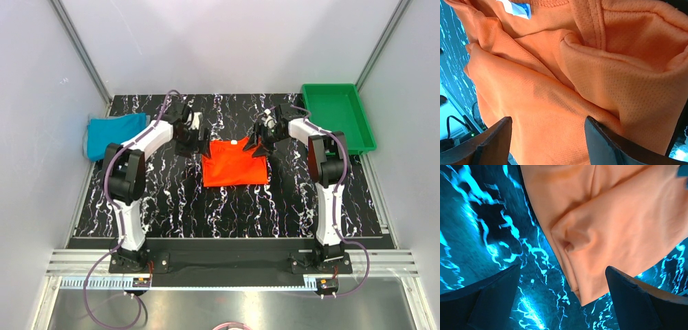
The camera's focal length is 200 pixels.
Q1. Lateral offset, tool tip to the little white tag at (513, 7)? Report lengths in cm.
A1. 2.6 centimetres left

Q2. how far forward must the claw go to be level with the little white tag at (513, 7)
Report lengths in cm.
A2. 6.4 centimetres

